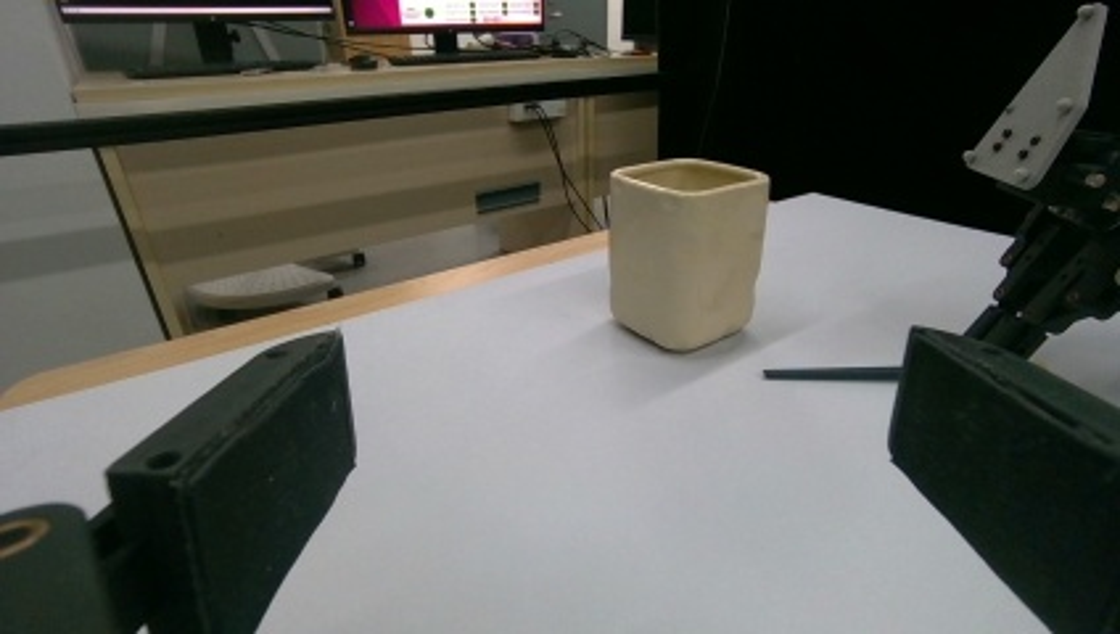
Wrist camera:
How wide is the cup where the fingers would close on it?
Close to 98 mm.

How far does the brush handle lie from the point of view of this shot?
The depth is 343 mm.

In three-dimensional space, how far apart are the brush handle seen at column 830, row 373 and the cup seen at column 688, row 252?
It's about 113 mm.

